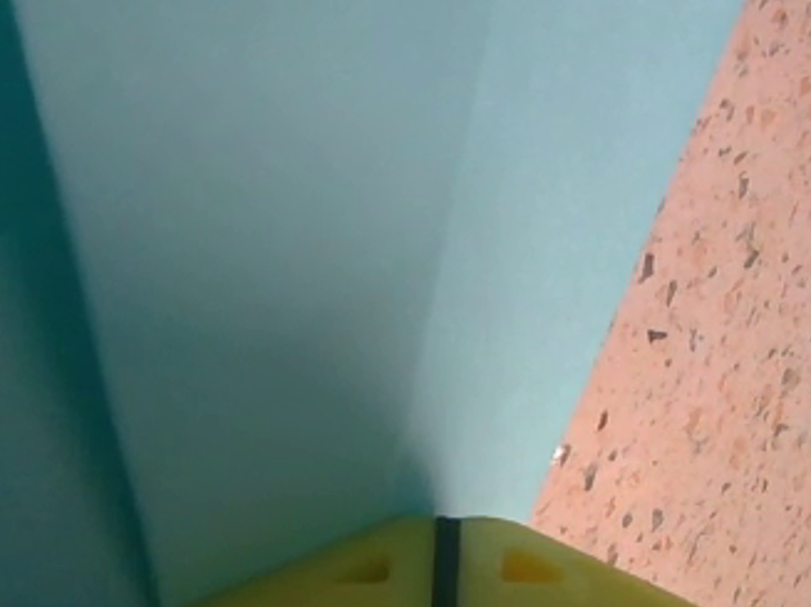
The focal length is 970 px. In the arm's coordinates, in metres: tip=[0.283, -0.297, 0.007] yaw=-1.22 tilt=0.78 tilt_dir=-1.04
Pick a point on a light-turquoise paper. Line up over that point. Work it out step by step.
Light-turquoise paper: pixel (311, 70)
Where the gripper would land: (429, 560)
Error right in the image ≈ -0.012 m
Error up in the image ≈ 0.050 m
Image right, in the arm's axes = (cos(yaw), sin(yaw)) = (cos(-1.22), sin(-1.22)) = (0.344, -0.939)
Image up, in the arm's axes = (-sin(yaw), cos(yaw)) = (0.939, 0.344)
Move = error right × image right + error up × image up = -0.012 × (0.344, -0.939) + 0.050 × (0.939, 0.344) = (0.043, 0.028) m
New position = tip + move = (0.283, -0.297) + (0.043, 0.028) = (0.326, -0.269) m
Distance to move = √(0.043² + 0.028²) = 0.051 m
Lined up before moving (within 0.02 m)? 0.051 ≥ 0.02, so no
